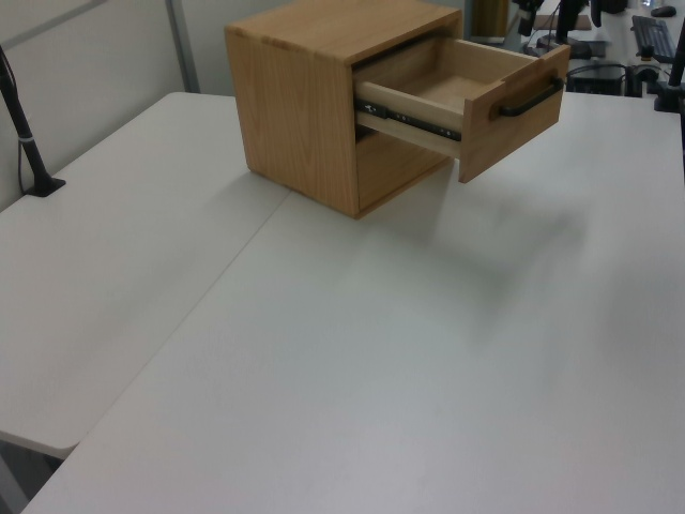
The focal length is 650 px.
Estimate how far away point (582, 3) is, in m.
0.978
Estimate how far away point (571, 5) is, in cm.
99.5
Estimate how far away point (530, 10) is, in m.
0.940
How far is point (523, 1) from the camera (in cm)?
92.1
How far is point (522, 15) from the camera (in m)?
0.952
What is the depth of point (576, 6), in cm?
98.7
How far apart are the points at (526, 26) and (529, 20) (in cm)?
0.8
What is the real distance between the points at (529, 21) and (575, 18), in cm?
9.3
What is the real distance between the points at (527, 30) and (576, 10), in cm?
9.6
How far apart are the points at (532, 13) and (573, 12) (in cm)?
9.4
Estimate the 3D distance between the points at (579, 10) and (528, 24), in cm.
9.6
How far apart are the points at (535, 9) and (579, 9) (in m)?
0.093
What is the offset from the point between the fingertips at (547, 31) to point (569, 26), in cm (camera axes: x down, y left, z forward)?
-1.3, -3.9, 1.4
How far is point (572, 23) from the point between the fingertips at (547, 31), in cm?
4.5
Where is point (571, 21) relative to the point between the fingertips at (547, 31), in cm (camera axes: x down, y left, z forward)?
-1.8, -3.9, 1.0
